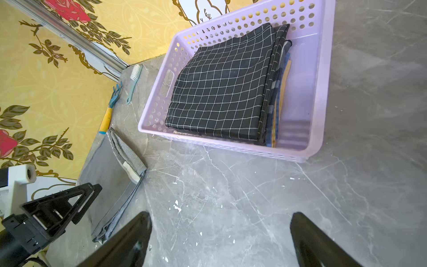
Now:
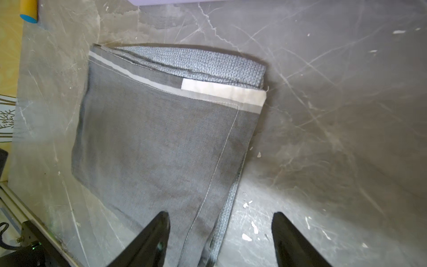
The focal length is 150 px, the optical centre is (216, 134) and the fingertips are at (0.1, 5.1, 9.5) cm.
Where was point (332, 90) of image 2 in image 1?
[268, 204]
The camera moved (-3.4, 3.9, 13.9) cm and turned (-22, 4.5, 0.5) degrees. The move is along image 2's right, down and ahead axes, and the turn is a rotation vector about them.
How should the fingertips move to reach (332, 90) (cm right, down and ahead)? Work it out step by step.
In image 1: (268, 204)
Lens distortion: small
Without the rotation = (268, 204) rotated by (22, -4.5, -0.5) degrees = (251, 141)
Parallax in x = 251 - 332 = -81 px
Pixels from centre = 251 - 216 = 35 px
Depth = (focal length * move right - pixels from centre * move ahead) / parallax = (150 * (-3.4) - 35 * 13.9) / (-81) = (-510 - 486.5) / (-81) = -996.5 / (-81) = 12.3 cm
Right of the camera: about 9.5 cm
Down from the camera: about -3.3 cm
Offset = (right, down, depth) - fingertips = (9.5, -3.3, 12.3) - (0.1, 5.1, 9.5) = (9.4, -8.4, 2.8) cm
If I closed now, would that point be between the fingertips? no
